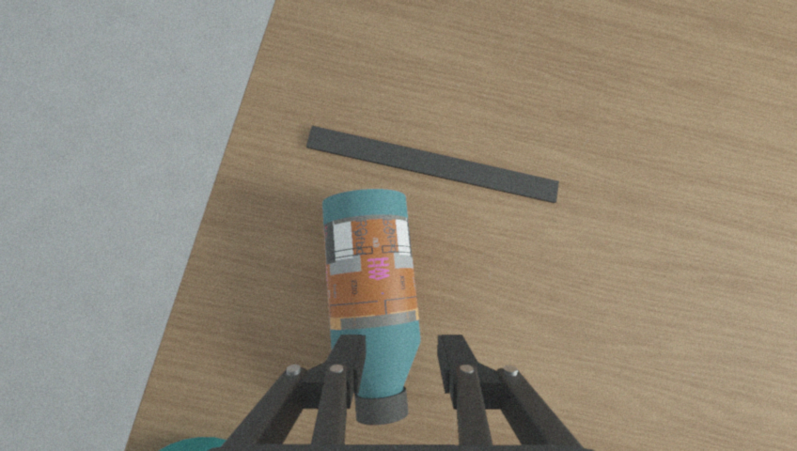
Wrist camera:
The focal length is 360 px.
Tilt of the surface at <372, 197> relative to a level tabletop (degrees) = 10
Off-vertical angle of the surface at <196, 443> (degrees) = 0
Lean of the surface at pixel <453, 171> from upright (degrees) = 90
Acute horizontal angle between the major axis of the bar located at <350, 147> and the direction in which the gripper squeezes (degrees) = 12
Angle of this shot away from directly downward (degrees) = 11
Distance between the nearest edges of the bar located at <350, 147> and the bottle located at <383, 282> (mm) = 30
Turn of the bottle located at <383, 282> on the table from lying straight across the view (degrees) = 84
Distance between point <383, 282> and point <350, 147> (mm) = 110
